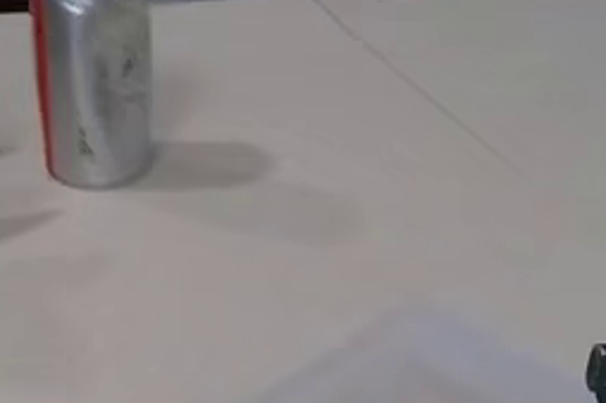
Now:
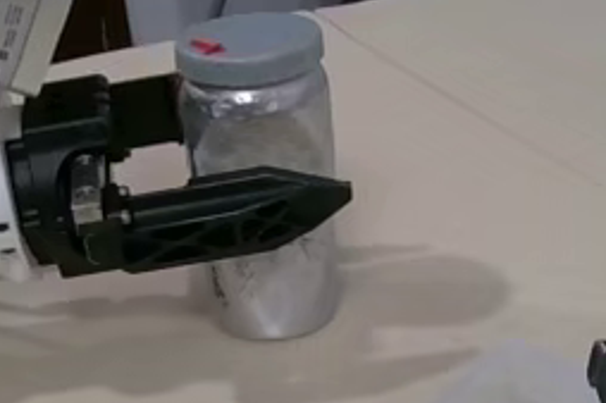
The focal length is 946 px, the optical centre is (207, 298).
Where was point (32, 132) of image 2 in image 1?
moved
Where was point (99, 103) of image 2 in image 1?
moved
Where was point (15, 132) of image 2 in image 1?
moved
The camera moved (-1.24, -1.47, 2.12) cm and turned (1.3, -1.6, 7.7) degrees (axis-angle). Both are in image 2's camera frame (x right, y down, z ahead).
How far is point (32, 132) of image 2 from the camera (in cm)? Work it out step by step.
Match in image 1: it moved, so can't triangulate
Depth by eye: about 31.3 cm
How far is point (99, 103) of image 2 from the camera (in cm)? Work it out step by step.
Match in image 1: it moved, so can't triangulate
Depth by eye: about 32.4 cm
